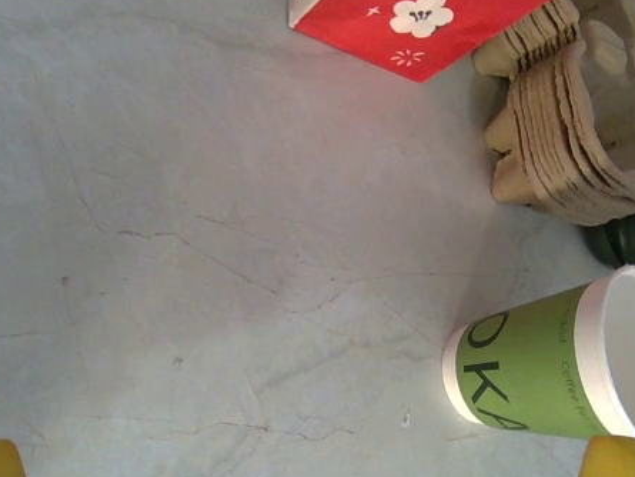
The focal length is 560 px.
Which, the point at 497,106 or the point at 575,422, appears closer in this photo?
the point at 575,422

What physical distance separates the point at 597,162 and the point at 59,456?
0.315 meters

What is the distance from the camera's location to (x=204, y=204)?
281 millimetres

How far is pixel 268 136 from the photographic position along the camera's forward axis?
314mm

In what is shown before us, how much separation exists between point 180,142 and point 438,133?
0.193 metres

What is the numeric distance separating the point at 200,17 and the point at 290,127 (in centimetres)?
7.8

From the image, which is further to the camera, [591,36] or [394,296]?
[591,36]

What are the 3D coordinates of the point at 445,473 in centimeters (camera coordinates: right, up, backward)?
(7.3, -13.4, -31.9)

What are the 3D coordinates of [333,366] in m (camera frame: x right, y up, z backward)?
(0.008, -0.068, -0.297)

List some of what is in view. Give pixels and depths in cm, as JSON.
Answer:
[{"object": "takeout coffee cup", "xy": [560, 364], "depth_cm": 26.3}]

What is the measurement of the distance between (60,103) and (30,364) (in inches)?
4.65

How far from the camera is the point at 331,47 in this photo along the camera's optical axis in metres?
0.361

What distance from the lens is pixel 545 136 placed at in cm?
35.1

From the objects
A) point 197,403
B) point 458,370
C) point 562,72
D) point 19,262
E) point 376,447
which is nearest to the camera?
point 19,262

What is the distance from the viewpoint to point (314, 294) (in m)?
0.303

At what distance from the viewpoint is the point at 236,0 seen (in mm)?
328

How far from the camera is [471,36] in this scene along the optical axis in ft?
1.145

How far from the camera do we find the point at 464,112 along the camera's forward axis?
420mm
